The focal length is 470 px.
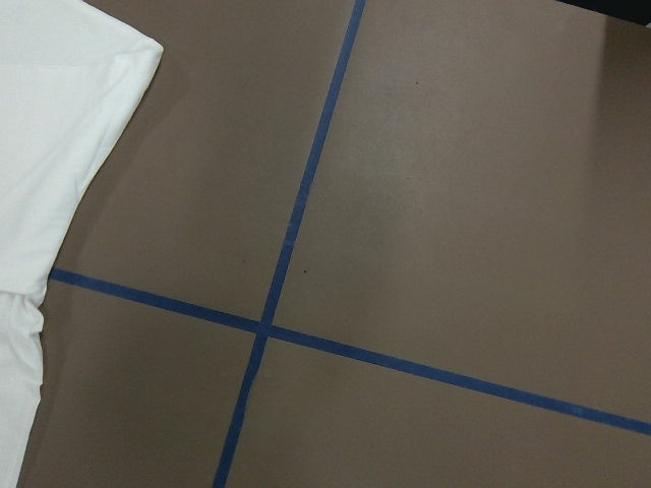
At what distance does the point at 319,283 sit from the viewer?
1.348 feet

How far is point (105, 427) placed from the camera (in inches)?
14.75

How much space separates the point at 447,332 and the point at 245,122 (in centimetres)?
26.3

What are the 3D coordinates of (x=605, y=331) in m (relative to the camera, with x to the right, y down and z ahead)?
(0.251, 0.080, 0.422)

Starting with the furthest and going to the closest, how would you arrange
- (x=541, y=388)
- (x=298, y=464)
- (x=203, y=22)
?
(x=203, y=22) → (x=541, y=388) → (x=298, y=464)

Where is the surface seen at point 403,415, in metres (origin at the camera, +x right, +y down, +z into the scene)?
(0.064, 0.145, 0.394)

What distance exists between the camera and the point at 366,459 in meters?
0.39

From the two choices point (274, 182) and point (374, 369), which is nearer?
point (374, 369)

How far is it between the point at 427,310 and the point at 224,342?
177 millimetres

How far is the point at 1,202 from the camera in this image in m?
0.40

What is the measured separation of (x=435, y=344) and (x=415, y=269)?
6.7 cm

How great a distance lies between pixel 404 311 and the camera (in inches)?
16.20

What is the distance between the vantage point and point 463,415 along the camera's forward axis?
0.40 meters

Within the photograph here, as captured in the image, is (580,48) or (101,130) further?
(580,48)

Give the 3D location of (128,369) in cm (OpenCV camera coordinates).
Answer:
(-16.2, 10.4, 38.5)

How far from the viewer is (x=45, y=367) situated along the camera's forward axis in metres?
0.38

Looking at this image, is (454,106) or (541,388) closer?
(541,388)

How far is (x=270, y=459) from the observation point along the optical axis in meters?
0.38

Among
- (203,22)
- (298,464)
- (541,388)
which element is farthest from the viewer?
(203,22)

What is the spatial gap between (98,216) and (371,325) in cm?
25.6

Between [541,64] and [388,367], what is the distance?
0.34 metres

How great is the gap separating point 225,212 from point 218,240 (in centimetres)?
2.6

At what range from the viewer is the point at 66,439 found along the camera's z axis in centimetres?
37.1
